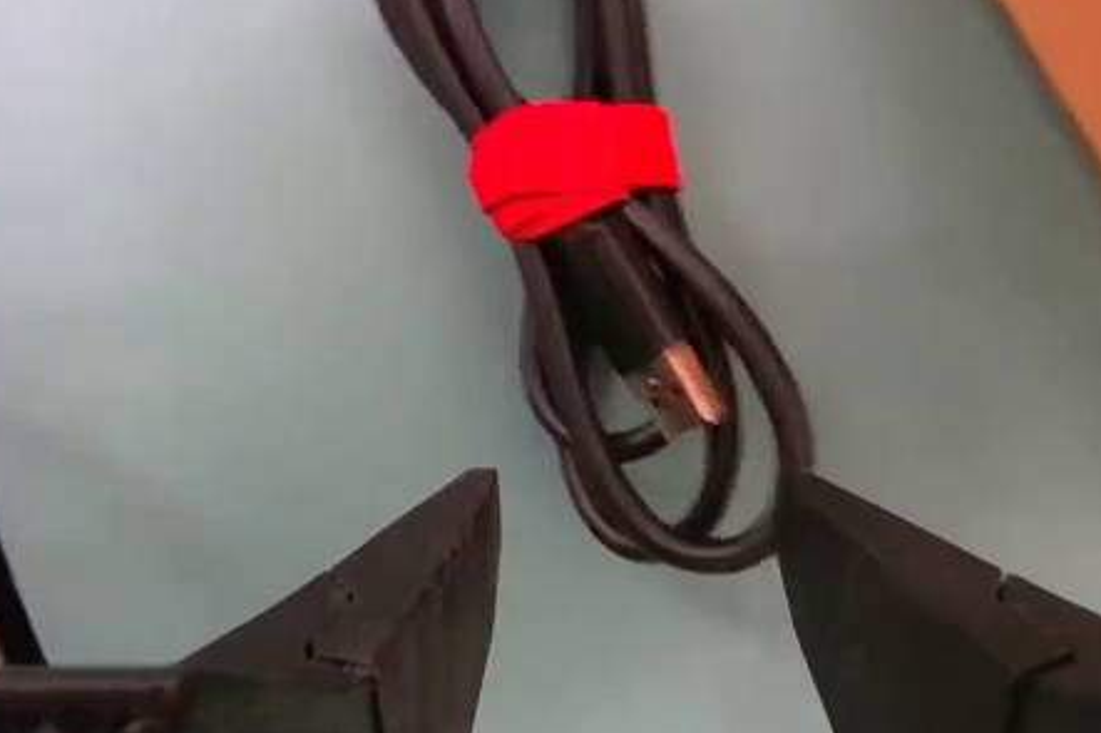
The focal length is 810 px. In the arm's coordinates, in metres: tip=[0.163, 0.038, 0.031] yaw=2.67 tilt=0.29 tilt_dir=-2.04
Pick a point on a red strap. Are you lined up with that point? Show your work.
Red strap: pixel (572, 170)
Spot straight below the gripper: (635, 481)
Gap right in the image ≈ -0.009 m
Gap up in the image ≈ 0.047 m
Image right, in the arm's axes = (cos(yaw), sin(yaw)) = (cos(2.67), sin(2.67)) = (-0.891, 0.454)
Image up, in the arm's axes = (-sin(yaw), cos(yaw)) = (-0.454, -0.891)
Move = gap right × image right + gap up × image up = -0.009 × (-0.891, 0.454) + 0.047 × (-0.454, -0.891) = (-0.013, -0.046) m
Goal = tip + move = (0.163, 0.038) + (-0.013, -0.046) = (0.150, -0.008) m
Length of the move = √((-0.013)² + (-0.046)²) = 0.048 m
Lined up (within 0.02 m)? 0.048 ≥ 0.02, so no
